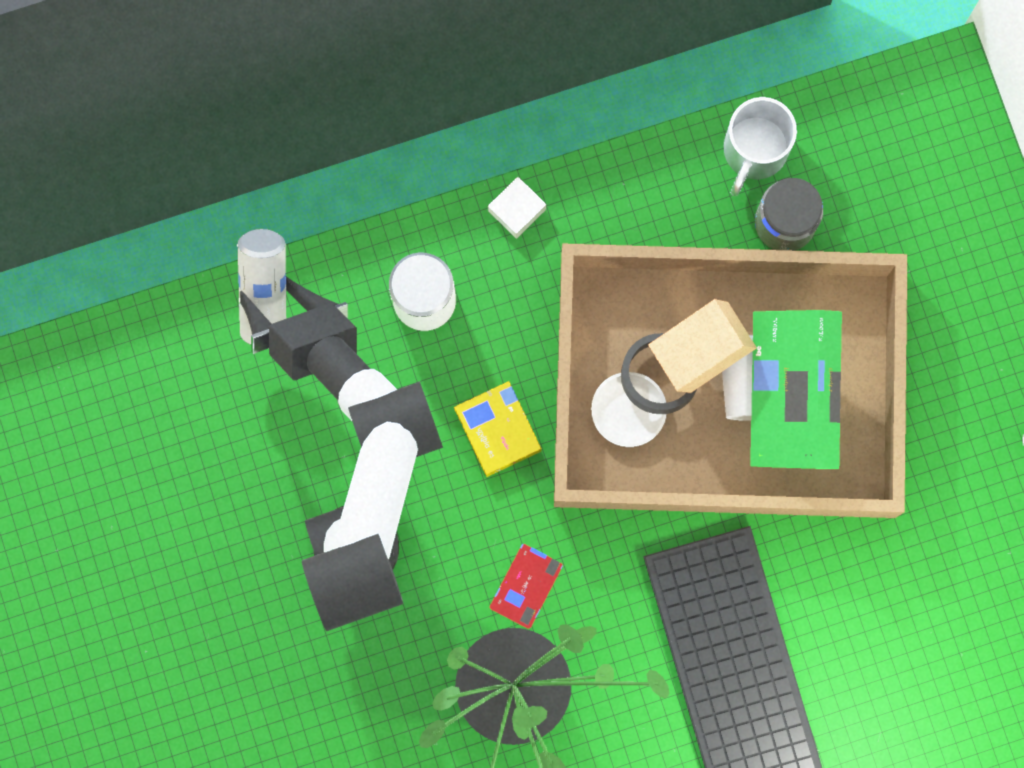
Prompt: Range to the box at x=796, y=389? Report lengths in m. Digits only.
Response: 2.88

Prompt: Range to the can at x=422, y=291? Report lengths in m. Digits only.
Response: 2.91

Prompt: Range to the block at x=517, y=207? Report lengths in m. Digits only.
Response: 3.01

